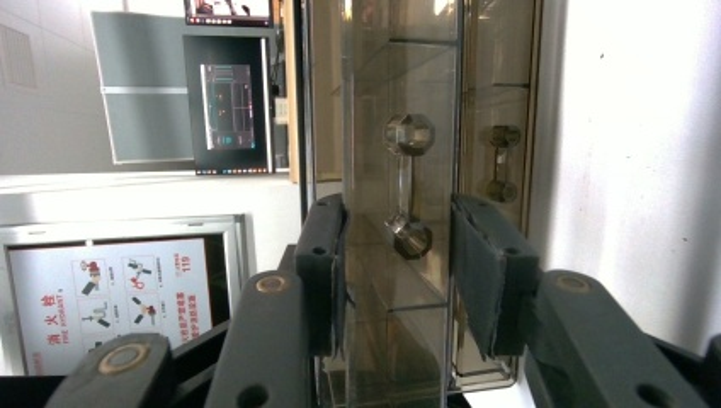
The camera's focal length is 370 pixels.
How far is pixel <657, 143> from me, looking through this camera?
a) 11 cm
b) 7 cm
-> a
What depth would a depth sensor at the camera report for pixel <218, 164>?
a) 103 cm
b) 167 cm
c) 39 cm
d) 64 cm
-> b
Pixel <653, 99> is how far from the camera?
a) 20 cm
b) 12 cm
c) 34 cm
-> b
